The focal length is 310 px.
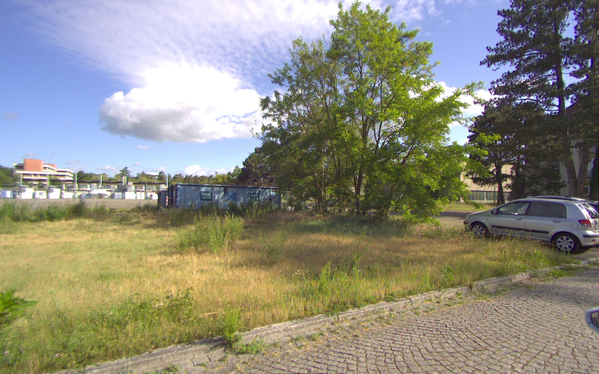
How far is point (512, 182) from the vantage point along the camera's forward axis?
151ft

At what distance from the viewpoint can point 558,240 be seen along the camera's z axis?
29.5ft

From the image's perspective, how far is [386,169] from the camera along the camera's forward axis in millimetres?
11343

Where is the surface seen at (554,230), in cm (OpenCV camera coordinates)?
(763, 120, 929)

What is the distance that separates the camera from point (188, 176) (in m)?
18.9

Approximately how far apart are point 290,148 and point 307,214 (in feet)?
13.3

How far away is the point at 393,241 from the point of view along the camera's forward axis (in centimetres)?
957

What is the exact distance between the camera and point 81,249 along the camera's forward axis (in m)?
7.82

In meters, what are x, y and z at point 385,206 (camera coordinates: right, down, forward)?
(3.77, 0.74, 13.79)

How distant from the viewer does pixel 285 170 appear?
15591 millimetres

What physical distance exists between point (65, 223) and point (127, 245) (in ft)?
19.7

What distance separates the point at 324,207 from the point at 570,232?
918cm

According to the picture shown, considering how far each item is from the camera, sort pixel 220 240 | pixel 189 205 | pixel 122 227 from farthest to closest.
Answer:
pixel 189 205 > pixel 122 227 > pixel 220 240

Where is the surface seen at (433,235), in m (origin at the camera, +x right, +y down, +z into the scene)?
(4.46, 1.51, 10.42)

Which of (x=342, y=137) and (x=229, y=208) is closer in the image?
(x=342, y=137)

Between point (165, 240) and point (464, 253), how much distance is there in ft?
26.8

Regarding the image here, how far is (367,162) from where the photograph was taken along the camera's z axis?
477 inches

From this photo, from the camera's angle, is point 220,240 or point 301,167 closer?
point 220,240

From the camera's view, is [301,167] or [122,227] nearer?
[122,227]

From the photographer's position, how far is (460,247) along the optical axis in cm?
819

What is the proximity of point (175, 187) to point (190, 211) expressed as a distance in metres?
2.01

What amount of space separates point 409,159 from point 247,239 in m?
8.18

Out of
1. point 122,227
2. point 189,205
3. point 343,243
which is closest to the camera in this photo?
point 343,243
